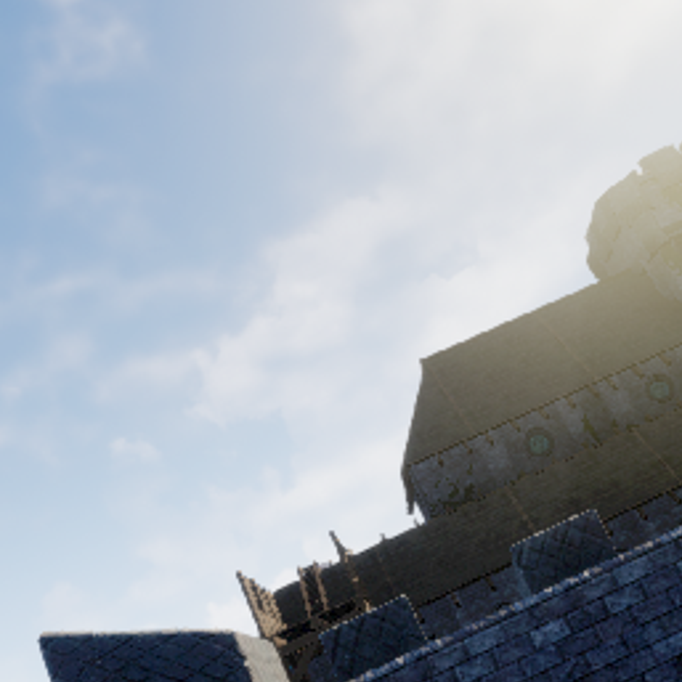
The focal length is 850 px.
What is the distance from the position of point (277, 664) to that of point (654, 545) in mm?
3615

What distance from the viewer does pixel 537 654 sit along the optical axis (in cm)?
719

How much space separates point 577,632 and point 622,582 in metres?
0.63

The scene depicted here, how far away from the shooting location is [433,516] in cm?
3644

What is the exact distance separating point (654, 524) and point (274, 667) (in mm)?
28926

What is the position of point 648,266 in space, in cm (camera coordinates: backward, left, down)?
(-4064, -1493, -334)

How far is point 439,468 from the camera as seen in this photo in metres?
36.7

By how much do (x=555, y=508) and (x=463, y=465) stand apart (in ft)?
16.9

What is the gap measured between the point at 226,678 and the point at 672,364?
35675mm

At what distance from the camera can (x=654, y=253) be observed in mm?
39937

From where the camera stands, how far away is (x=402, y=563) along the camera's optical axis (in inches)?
1298

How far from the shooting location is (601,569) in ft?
24.4

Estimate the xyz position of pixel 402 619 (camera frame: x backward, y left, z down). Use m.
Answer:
(-11.50, -0.89, 3.97)

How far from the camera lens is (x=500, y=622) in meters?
7.34

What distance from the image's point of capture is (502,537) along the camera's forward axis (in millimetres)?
32406

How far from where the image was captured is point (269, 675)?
5.91 m

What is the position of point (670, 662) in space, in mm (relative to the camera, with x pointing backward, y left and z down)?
(-7020, -2951, 2872)

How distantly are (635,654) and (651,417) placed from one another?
30111 mm
